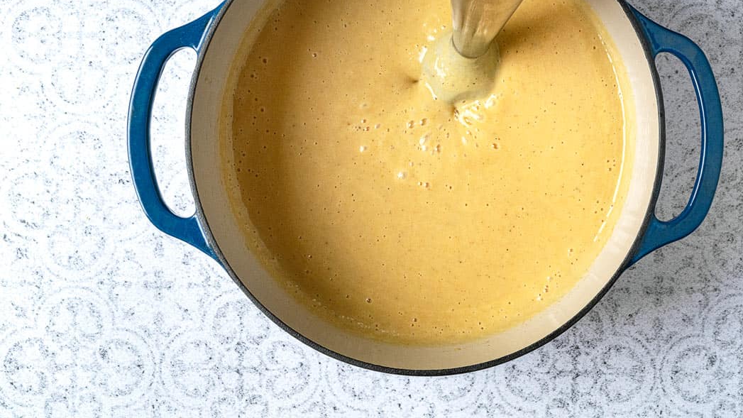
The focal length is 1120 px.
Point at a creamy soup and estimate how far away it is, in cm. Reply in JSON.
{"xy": [419, 157], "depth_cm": 66.6}
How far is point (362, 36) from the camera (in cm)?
67.0
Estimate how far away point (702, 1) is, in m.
0.715
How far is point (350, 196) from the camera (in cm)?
67.1
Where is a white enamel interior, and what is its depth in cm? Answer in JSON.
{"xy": [226, 218], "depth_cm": 67.6}
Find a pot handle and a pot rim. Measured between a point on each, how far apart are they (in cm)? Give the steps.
Pot handle: at (707, 137), depth ≈ 66.0 cm
Pot rim: at (386, 367), depth ≈ 63.5 cm
Difference across the image ≈ 23.0 cm
Depth difference = 66.0 − 63.5 = 2.5 cm
Total distance = √(difference across the image² + depth difference²) = √(23.0² + 2.5²) = 23.1 cm
